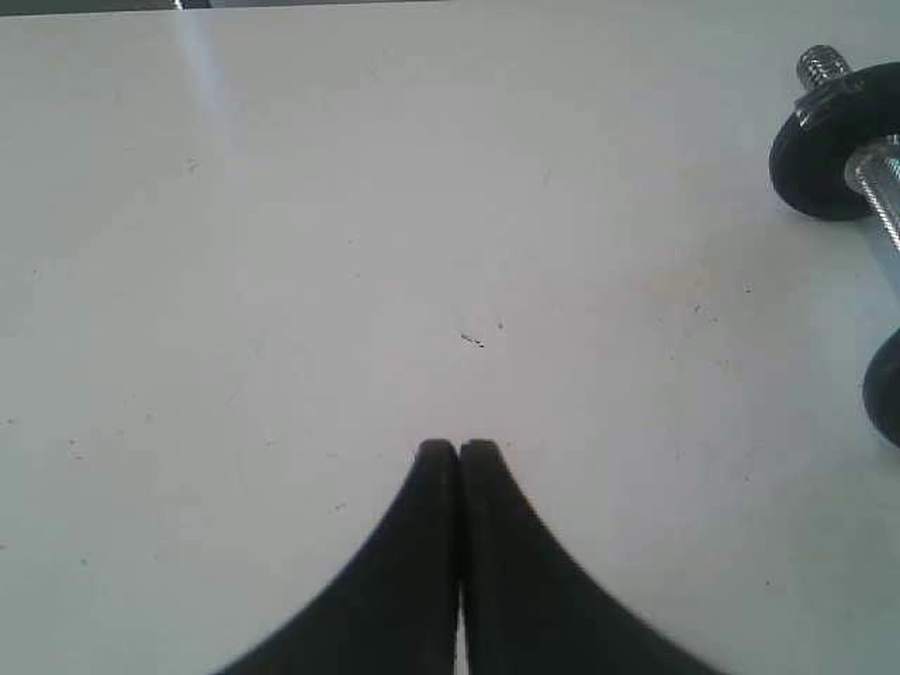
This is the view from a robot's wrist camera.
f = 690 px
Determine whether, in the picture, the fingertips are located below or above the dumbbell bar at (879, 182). Below
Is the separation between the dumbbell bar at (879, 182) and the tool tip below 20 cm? No
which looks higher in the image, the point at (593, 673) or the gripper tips The gripper tips
